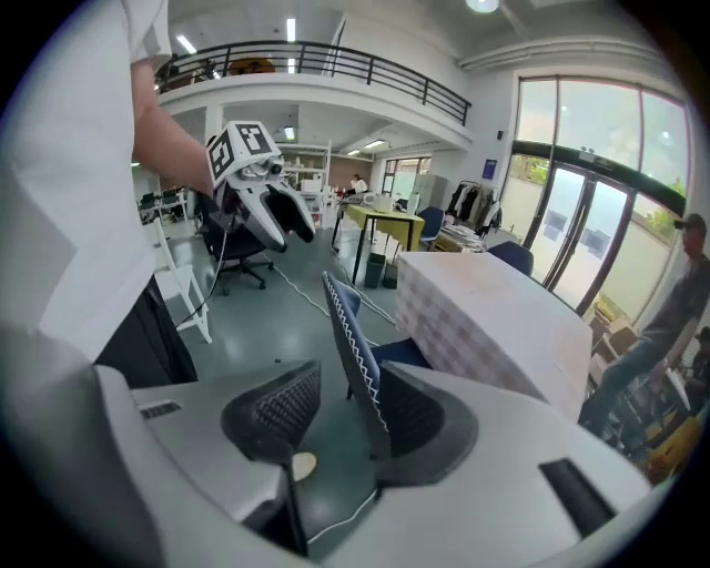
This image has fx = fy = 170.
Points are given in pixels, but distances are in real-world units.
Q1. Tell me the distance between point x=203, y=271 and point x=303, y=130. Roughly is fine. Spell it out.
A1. Fourteen feet.

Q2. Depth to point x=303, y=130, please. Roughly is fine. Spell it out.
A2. Eleven feet.

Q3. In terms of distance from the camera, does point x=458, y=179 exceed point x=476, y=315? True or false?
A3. True.

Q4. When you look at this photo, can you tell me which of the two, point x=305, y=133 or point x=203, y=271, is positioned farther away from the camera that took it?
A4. Point x=305, y=133.

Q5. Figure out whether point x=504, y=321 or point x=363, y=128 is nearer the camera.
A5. Point x=504, y=321.

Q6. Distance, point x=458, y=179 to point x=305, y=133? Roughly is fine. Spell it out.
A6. Fourteen feet.

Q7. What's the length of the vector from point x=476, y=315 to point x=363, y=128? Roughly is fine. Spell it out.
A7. Sixteen feet.

